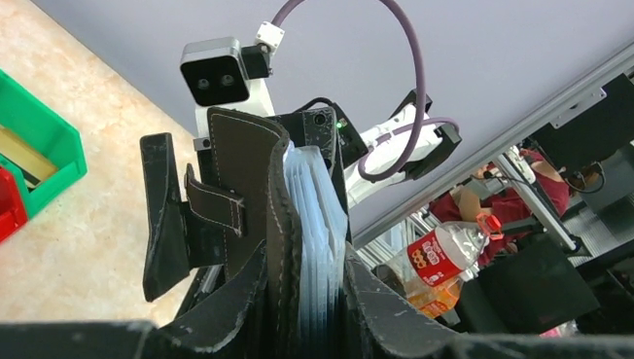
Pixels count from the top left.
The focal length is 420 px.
Question: Quick one: depth of the surface at column 287, row 153? Roughly is fine.
Answer: ~13cm

Question: Determine whether the surface at column 138, row 86 is positioned farther from the camera than the surface at column 106, row 139. Yes or no?
Answer: yes

Question: If you stretched a string from the surface at column 237, row 316 straight to the surface at column 612, row 144, how long would it be? Roughly is fine.
Answer: ~107cm

Question: what is distance between the surface at column 287, row 153 and the surface at column 106, row 139
Roughly is fine.
Answer: ~66cm

Question: Less than 100cm from the camera: is that where the surface at column 579, row 93 is? Yes or no?
Answer: yes

Question: What's the camera depth reading for the surface at column 612, row 144? Roughly is fine.
Answer: ~92cm

